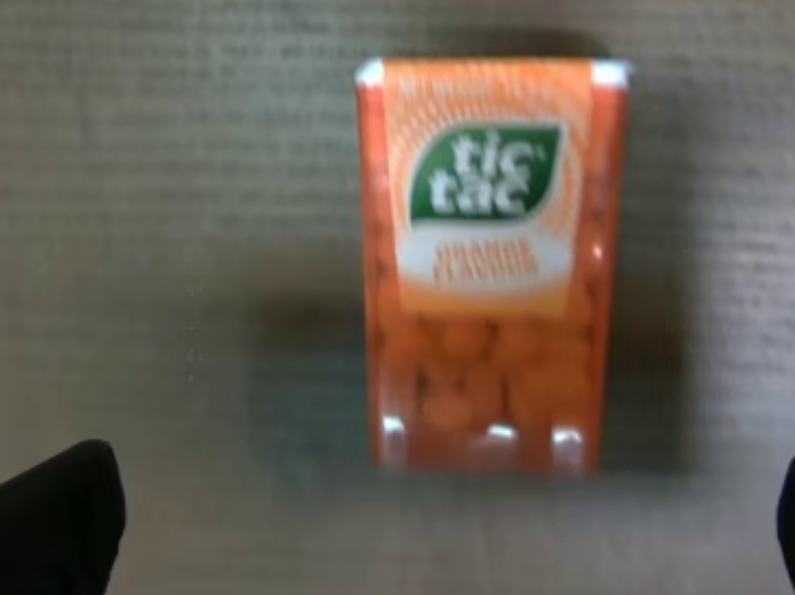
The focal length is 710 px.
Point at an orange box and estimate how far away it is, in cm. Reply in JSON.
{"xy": [490, 132], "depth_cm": 9.9}
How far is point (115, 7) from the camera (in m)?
0.114
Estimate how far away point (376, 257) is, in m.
0.106
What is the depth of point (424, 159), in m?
0.101
